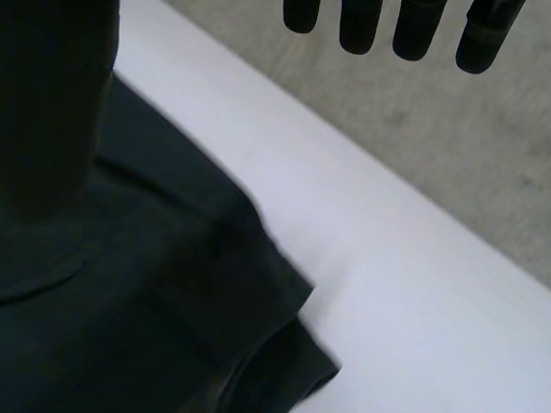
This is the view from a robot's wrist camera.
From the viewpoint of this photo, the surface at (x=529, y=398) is 0.39 m away.
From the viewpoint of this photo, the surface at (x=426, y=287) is 0.45 m away.
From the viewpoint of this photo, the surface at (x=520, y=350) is 0.44 m away.
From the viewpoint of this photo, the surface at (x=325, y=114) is 0.70 m away.
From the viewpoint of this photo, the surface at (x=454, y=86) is 0.59 m away.
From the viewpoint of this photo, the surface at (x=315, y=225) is 0.43 m away.
